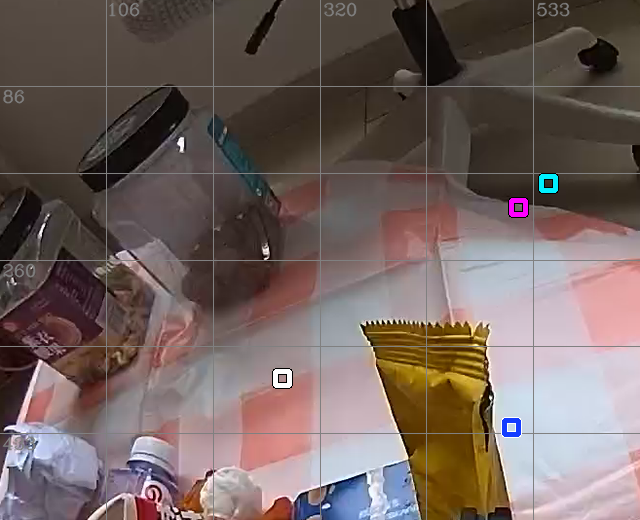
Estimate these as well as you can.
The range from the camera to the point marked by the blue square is 26cm.
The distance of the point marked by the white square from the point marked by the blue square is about 16cm.
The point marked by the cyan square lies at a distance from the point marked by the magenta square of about 37cm.
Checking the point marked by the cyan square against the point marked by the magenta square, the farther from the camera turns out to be the point marked by the cyan square.
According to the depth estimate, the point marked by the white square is 38cm from the camera.
